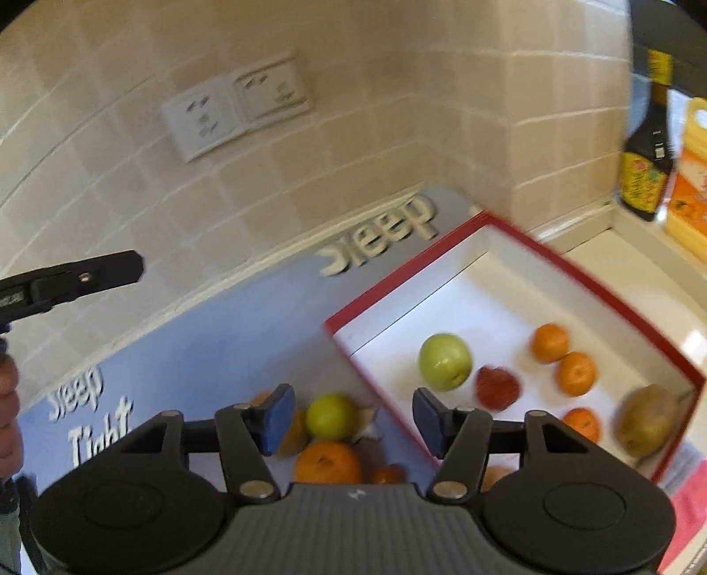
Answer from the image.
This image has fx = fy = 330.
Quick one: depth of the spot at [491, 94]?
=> 261 mm.
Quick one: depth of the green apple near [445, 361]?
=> 268 mm.
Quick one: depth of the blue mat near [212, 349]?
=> 414 mm.
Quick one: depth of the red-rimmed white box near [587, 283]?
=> 260 mm.
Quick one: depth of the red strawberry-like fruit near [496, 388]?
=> 258 mm.
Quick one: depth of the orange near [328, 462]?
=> 247 mm.
